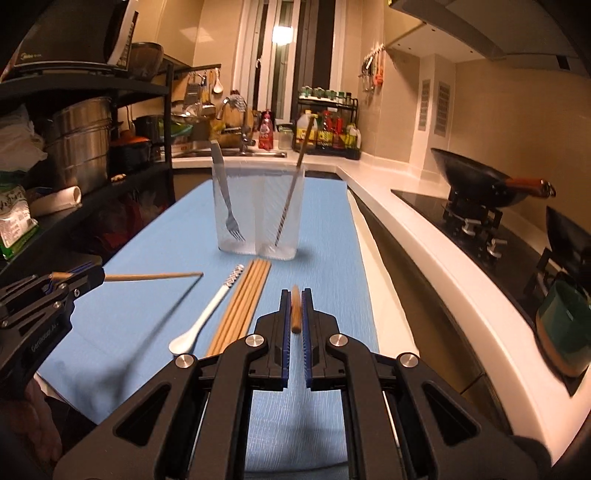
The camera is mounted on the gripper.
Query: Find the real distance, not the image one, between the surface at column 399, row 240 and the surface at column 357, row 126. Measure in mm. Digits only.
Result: 1189
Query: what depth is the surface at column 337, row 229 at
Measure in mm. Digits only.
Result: 500
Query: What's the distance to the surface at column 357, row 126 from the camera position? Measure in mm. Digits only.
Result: 1317
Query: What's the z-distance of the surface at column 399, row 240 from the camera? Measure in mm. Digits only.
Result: 424
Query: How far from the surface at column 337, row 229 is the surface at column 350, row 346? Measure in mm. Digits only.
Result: 441
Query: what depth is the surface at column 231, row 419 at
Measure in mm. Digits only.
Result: 41
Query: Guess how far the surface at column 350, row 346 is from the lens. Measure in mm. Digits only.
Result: 71
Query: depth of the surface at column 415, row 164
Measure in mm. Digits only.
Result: 1029
